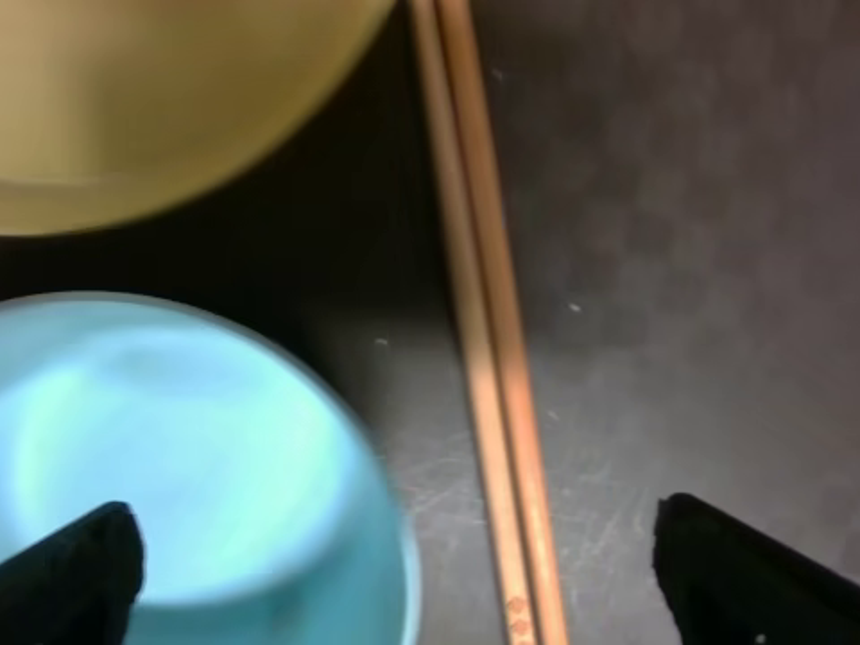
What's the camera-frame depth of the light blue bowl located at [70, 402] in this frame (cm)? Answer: 15.2 cm
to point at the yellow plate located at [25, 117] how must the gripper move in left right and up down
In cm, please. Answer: left by 8.6 cm, up by 5.6 cm
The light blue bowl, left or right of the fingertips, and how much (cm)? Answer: left by 8.4 cm
